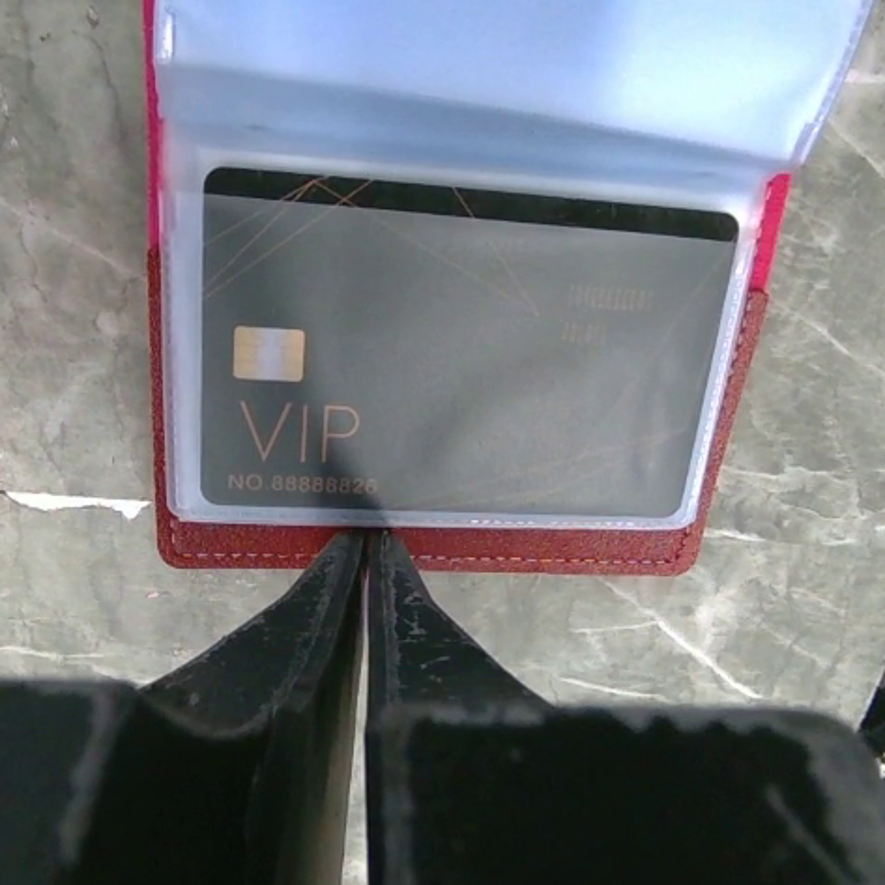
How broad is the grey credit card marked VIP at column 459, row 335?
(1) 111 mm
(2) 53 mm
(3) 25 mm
(2) 53 mm
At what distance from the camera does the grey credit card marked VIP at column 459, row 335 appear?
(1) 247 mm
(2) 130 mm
(2) 130 mm
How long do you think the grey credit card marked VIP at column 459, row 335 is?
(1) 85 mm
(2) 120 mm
(1) 85 mm
